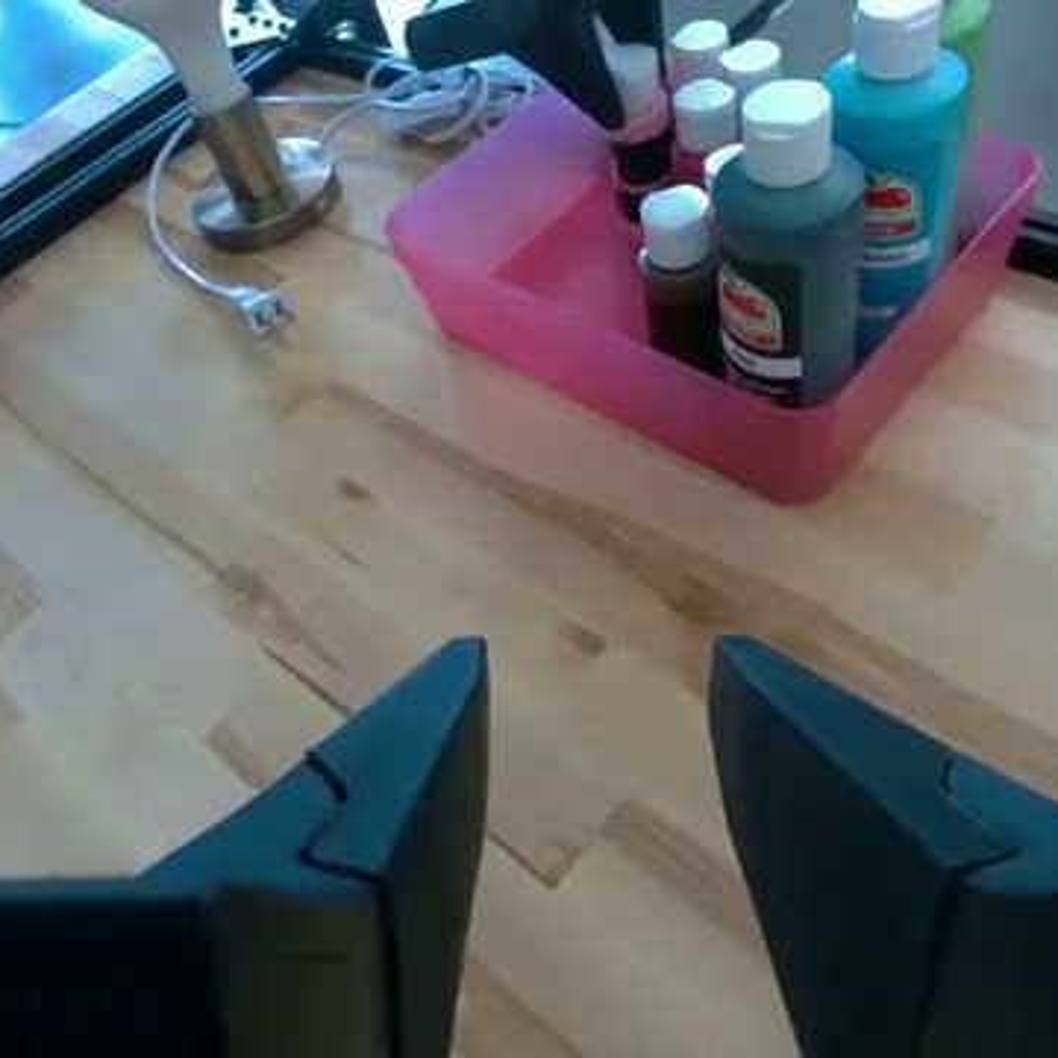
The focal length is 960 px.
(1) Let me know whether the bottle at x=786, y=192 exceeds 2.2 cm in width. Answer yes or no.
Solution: yes
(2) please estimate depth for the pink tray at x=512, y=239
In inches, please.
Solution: 21.0 in
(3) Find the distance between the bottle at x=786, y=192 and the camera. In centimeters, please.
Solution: 30.4 cm
